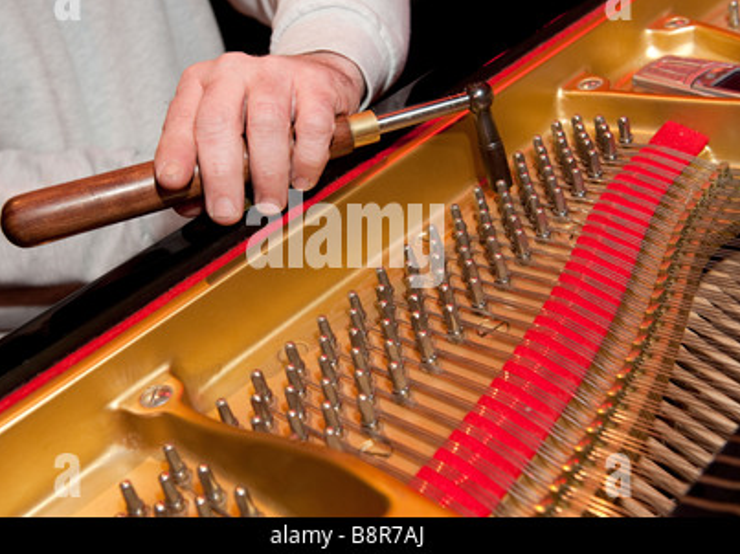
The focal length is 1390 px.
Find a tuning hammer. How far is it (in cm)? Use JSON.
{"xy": [151, 197], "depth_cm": 79.4}
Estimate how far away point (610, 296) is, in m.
0.81
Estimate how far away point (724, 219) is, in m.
0.85
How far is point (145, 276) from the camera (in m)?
0.81
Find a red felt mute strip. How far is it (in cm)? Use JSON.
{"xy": [559, 336], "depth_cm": 78.9}
